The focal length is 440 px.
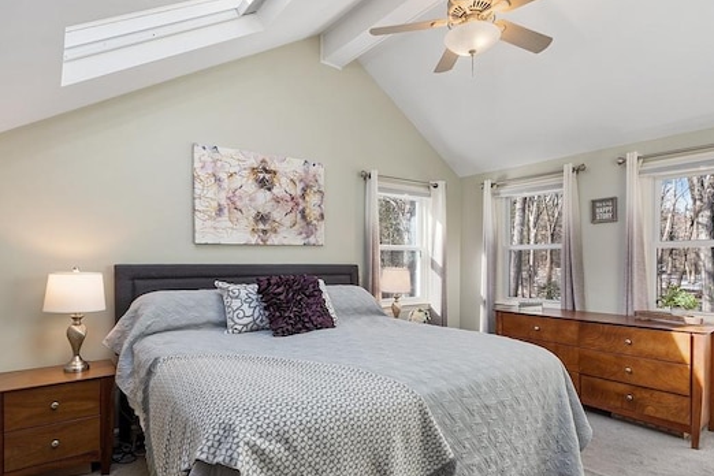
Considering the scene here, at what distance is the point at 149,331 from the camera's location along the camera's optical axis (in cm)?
266

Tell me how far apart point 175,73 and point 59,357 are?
2046mm

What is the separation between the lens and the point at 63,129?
2.93 metres

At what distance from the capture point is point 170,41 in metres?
2.90

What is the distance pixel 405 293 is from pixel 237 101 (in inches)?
87.4

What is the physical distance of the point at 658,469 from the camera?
2.36 metres

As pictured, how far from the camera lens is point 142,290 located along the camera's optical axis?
307cm

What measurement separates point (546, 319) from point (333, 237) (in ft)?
6.61

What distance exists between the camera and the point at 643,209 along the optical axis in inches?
137

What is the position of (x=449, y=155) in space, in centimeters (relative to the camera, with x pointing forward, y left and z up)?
(488, -104, 92)

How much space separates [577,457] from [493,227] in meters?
2.79

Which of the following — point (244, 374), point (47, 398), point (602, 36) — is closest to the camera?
point (244, 374)

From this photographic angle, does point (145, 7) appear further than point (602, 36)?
No

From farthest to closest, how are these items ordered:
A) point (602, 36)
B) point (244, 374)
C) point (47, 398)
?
point (602, 36), point (47, 398), point (244, 374)

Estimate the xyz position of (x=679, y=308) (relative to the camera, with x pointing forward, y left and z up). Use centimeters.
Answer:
(324, -253, -55)

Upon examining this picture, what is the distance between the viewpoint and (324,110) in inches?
161

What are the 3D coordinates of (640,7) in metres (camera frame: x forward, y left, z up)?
(2.70, -1.78, 1.44)

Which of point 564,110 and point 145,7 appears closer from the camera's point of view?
point 145,7

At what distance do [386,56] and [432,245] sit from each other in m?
1.93

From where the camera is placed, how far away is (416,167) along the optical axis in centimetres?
470

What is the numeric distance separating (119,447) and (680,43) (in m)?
4.46

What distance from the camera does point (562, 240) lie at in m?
3.88

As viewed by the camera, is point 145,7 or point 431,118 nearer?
point 145,7
